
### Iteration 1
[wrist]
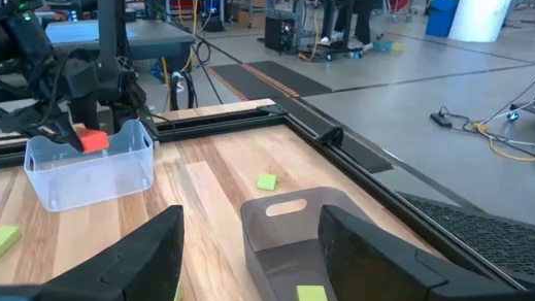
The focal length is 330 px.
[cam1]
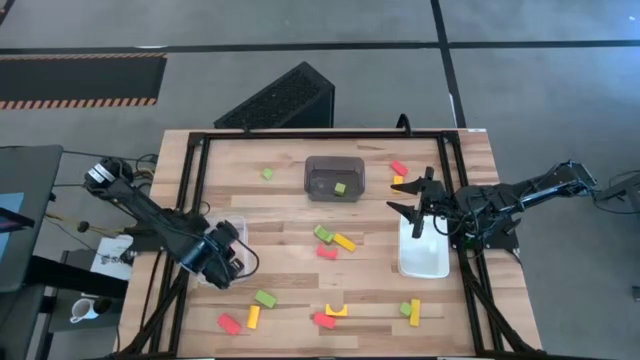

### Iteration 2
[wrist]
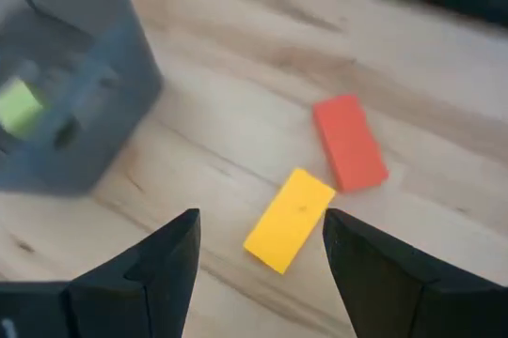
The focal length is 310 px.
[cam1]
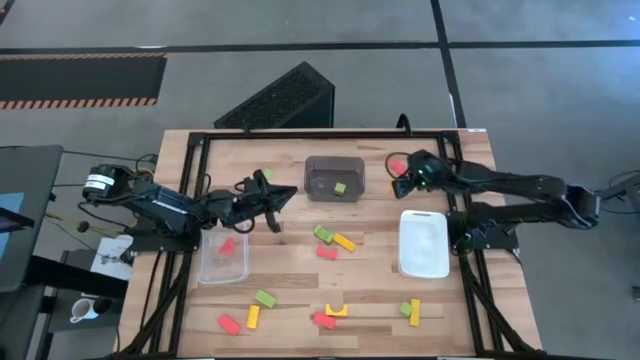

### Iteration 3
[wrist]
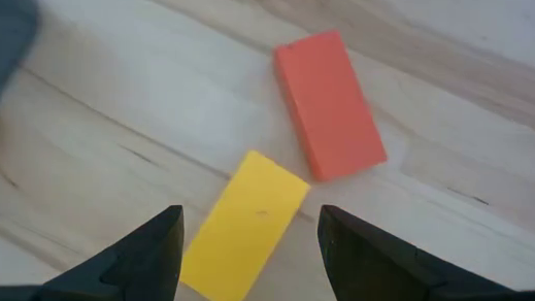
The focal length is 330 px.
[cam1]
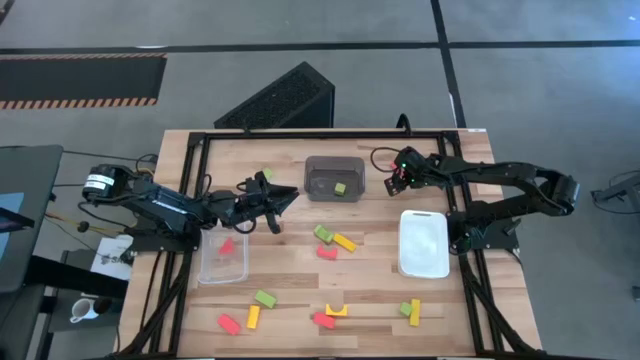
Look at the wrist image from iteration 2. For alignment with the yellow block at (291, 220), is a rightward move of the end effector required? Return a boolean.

true

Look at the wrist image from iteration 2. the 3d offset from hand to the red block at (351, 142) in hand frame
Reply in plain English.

It needs 6.3 cm to the right, 0.4 cm up and 9.1 cm forward.

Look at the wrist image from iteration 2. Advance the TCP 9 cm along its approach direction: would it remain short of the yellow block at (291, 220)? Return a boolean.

false

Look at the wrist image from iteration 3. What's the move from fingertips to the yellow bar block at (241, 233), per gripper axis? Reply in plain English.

0.2 cm to the left, 1.7 cm down and 1.9 cm forward, gripper frame.

